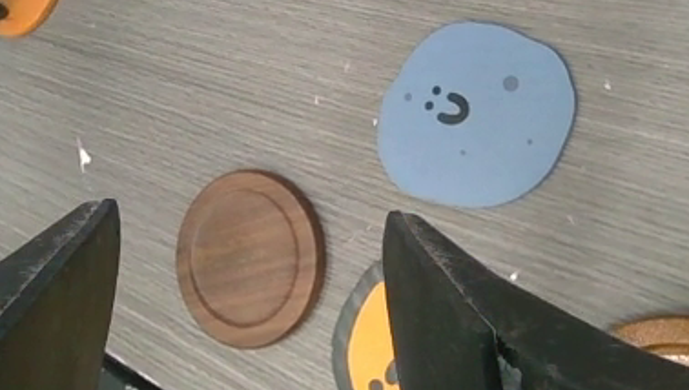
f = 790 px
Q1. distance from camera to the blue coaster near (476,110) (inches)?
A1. 13.8 in.

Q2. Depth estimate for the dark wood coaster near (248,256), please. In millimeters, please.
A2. 399 mm.

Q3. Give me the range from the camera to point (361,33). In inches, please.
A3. 15.0 in.

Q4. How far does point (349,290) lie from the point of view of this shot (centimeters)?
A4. 37.8 cm.

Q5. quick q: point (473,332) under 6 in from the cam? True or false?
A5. True.

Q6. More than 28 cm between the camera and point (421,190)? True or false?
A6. True.

